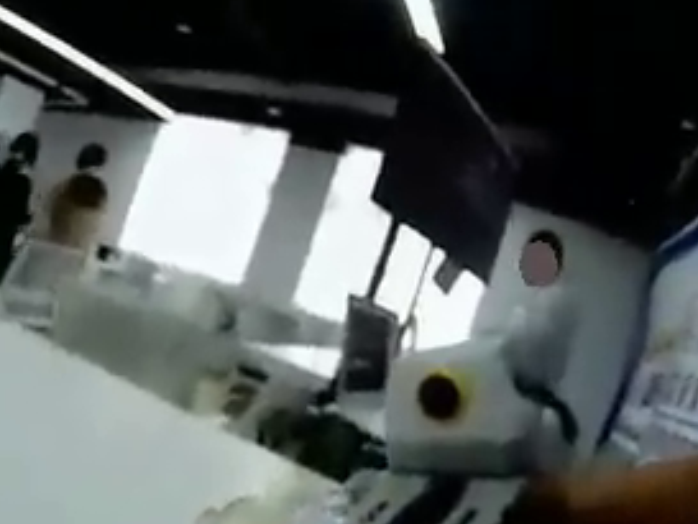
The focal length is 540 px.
[request] Which one is closer to the lens, the spot at [586, 392] or the spot at [474, 131], in this image?
[reply] The spot at [474, 131]
[request] What's the z-distance of the spot at [139, 356] from the camera (m)? No need to be exact.
[reply] About 1.3m
[request] Give me the depth of the spot at [203, 208]. [m] No need to be exact.
[reply] About 5.3m
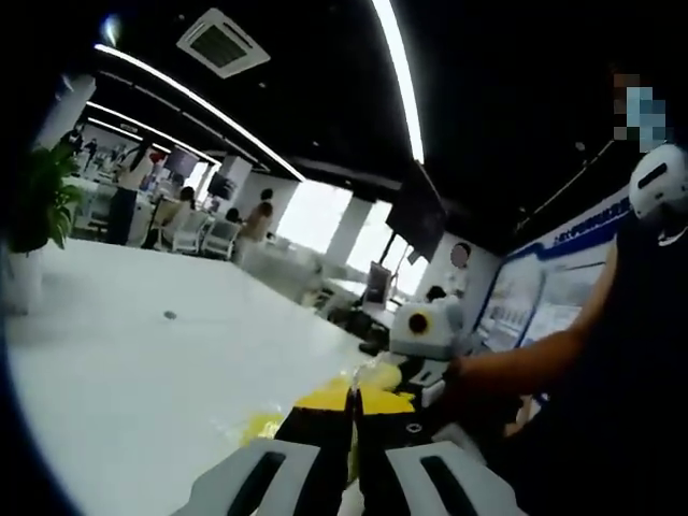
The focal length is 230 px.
[request] Which one is closer to the lens, the spot at [313, 364] or the spot at [166, 335], in this image?
[reply] The spot at [166, 335]
[request] What's the z-distance of the spot at [386, 269] from the camera (m)? No need to be exact.
[reply] About 1.3m
[request] Give me the depth of the spot at [170, 242]. [m] No need to be exact.
[reply] About 2.0m
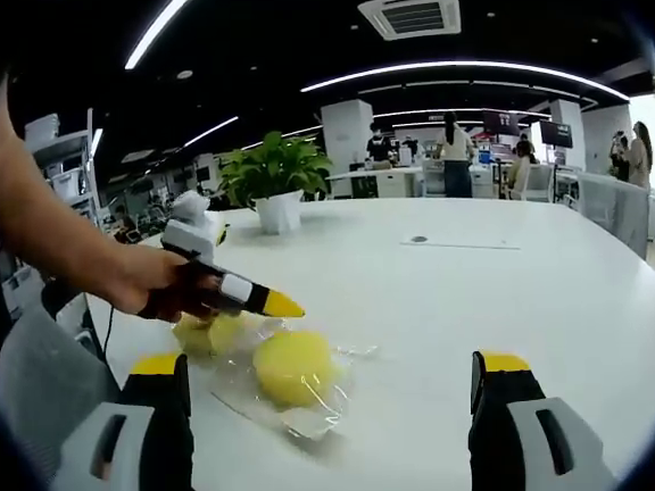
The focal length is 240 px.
[request] Which one is closer to the lens, the spot at [419, 77] or the spot at [283, 319], in this image?
[reply] The spot at [283, 319]
[request] What's the z-distance of the spot at [438, 306] from the camera (m)? No need to be exact.
[reply] About 0.3m
[request] Give me the depth of the spot at [482, 94]. [m] No need to be exact.
[reply] About 3.9m
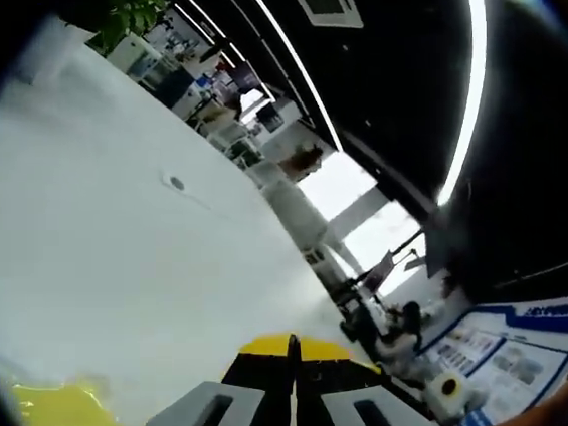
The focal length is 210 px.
[request] Which one is closer to the lens, the spot at [464, 159] or the spot at [236, 75], in this image?
[reply] The spot at [464, 159]
[request] What's the z-distance of the spot at [327, 198] from the camera (m)? No need to be exact.
[reply] About 5.2m
[request] Give me the depth of the spot at [246, 284]. [m] No need to be exact.
[reply] About 0.4m
